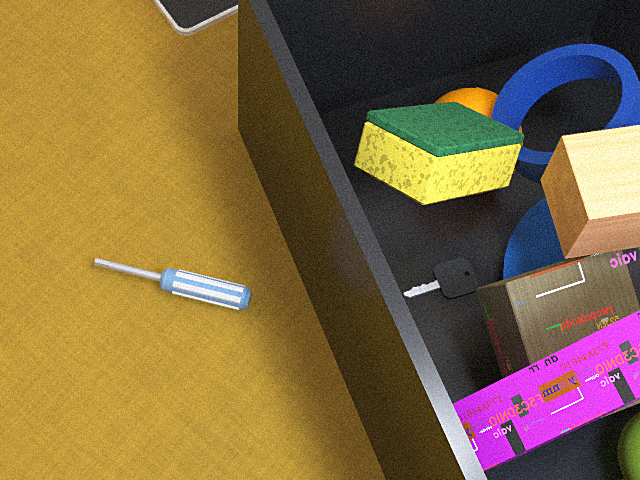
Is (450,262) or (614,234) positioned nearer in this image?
(614,234)

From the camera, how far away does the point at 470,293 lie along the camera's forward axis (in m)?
0.73

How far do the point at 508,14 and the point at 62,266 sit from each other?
14.28 inches

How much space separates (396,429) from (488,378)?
0.401 feet

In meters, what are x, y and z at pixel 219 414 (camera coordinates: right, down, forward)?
(-0.065, 0.113, 0.680)

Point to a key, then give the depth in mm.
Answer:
(449, 280), 726 mm

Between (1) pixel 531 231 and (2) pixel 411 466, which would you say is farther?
(1) pixel 531 231

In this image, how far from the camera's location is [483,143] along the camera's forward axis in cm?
61.8

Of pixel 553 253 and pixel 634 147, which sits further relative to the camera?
pixel 553 253

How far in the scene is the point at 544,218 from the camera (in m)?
0.74

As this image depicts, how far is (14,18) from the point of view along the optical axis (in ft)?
2.64

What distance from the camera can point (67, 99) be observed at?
2.547 feet

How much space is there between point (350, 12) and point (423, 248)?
0.564 ft

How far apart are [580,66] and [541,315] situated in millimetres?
177

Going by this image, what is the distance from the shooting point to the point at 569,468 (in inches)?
26.66

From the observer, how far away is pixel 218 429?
67.6 centimetres

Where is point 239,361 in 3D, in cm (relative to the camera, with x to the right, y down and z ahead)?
(-5.3, 8.0, 69.7)

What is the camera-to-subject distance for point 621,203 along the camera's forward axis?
579 mm
